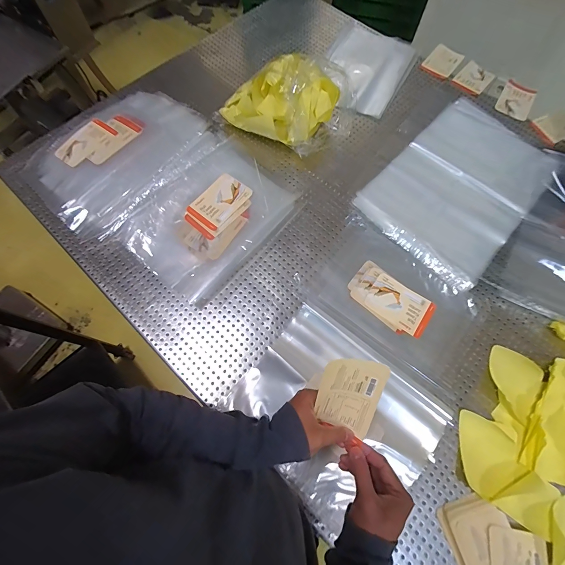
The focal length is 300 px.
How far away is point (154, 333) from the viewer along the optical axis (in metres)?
0.578

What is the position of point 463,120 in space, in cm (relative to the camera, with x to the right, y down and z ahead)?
(46.3, -41.6, 77.2)

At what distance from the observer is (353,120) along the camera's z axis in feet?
2.480

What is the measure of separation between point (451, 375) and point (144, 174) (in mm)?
747

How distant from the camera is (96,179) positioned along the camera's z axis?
24.74 inches

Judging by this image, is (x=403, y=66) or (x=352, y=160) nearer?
(x=352, y=160)

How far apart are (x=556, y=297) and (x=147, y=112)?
101.2 centimetres

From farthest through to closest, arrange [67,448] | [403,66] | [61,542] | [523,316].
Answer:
[403,66] > [523,316] > [67,448] > [61,542]

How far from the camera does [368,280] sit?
63.5cm

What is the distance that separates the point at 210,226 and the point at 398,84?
25.19 inches

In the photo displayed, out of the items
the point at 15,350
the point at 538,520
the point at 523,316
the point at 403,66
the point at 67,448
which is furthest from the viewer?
the point at 15,350

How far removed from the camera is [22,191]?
2.175ft

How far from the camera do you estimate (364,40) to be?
86.2cm

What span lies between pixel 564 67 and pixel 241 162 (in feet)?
4.968

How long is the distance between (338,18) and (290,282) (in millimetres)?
850

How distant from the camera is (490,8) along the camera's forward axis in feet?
4.189

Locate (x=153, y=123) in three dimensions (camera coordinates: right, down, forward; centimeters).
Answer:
(-30.3, -37.5, 71.3)

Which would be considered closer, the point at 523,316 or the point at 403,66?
the point at 523,316

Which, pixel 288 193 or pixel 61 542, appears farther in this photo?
pixel 288 193

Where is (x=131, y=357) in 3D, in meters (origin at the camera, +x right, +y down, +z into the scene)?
(-0.654, 0.325, 1.313)

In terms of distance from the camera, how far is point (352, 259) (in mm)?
653

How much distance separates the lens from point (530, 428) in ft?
1.709

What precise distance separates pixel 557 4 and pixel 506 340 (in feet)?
4.825
